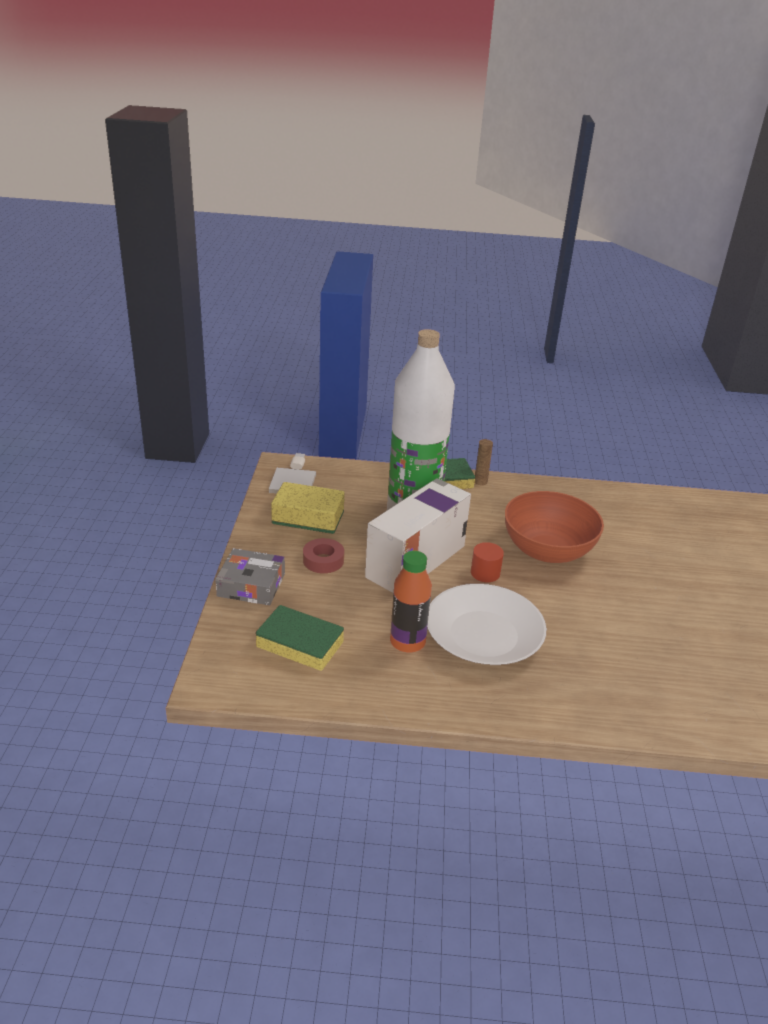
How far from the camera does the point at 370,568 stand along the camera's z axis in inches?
49.90

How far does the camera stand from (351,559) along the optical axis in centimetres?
131.8

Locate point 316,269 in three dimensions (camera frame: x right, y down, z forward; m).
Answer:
(-0.369, -1.327, 4.821)

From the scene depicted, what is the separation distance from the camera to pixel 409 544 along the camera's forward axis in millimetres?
1216

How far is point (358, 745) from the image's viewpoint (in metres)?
2.099

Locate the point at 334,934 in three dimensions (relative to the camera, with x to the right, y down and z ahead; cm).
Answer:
(-9.6, 82.0, 171.1)

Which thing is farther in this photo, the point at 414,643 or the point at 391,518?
the point at 391,518

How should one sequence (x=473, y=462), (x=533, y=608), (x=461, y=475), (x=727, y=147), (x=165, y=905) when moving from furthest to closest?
1. (x=727, y=147)
2. (x=473, y=462)
3. (x=165, y=905)
4. (x=461, y=475)
5. (x=533, y=608)

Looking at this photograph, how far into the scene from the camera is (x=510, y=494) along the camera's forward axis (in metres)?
1.489

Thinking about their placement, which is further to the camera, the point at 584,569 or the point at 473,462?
the point at 473,462

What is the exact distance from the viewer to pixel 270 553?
132.0 centimetres

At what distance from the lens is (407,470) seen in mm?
1333

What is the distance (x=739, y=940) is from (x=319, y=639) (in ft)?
3.964

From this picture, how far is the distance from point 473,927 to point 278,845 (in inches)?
17.13

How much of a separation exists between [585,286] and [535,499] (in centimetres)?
373.2

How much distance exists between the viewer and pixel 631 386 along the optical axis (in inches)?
149.86

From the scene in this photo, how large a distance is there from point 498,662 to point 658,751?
21.6 centimetres
